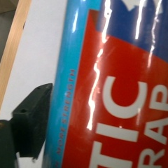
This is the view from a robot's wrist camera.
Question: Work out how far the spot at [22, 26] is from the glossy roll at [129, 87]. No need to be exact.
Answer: Approximately 0.44 meters.

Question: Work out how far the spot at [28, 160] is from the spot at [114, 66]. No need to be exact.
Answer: Approximately 0.30 meters.

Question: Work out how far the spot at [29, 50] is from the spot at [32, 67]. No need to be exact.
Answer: Approximately 0.05 meters.

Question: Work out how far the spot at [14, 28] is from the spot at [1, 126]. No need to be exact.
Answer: Approximately 0.44 meters.

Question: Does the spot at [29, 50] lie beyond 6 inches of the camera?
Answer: yes

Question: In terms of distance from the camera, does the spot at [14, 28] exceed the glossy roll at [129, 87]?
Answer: yes

